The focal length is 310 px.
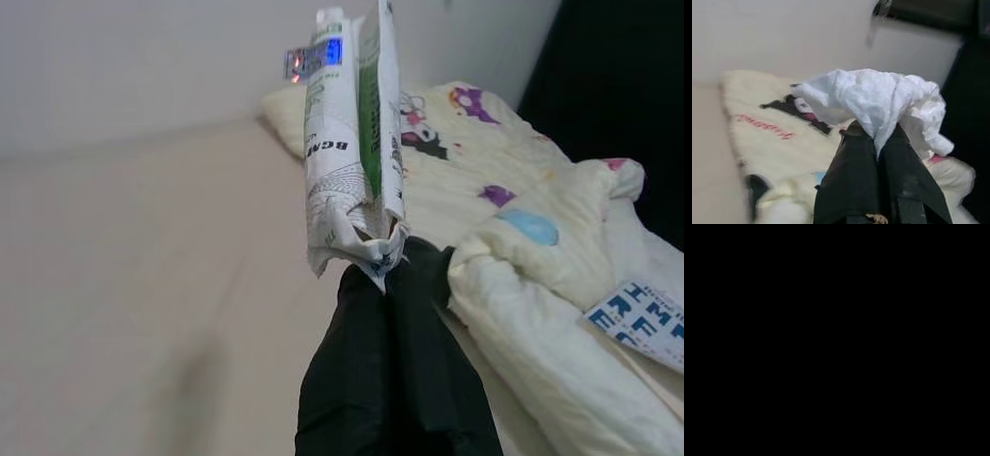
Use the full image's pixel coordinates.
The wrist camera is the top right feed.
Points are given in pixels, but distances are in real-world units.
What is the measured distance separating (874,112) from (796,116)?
774mm

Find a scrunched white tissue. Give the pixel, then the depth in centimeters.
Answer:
(877,98), 9.4 centimeters

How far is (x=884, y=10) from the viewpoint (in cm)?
105.4

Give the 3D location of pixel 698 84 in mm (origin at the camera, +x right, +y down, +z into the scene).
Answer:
(-433, -84, 924)

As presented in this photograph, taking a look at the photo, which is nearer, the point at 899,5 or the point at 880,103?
the point at 880,103

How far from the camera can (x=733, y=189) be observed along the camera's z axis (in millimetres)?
617

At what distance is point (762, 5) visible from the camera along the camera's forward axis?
0.892 m

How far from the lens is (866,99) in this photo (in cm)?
9.5

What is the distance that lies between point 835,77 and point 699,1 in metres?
0.860

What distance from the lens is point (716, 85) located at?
94.7 cm

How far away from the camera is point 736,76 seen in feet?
2.936

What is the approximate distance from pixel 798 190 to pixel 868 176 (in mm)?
460

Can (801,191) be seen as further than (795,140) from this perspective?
No

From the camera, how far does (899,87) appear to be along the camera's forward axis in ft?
0.321

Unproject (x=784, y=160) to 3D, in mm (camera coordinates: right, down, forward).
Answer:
(-121, 103, 666)

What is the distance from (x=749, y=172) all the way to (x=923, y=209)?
0.589 metres

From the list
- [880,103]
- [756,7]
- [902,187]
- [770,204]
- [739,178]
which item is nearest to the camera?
[902,187]

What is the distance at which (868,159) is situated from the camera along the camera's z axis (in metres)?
0.076
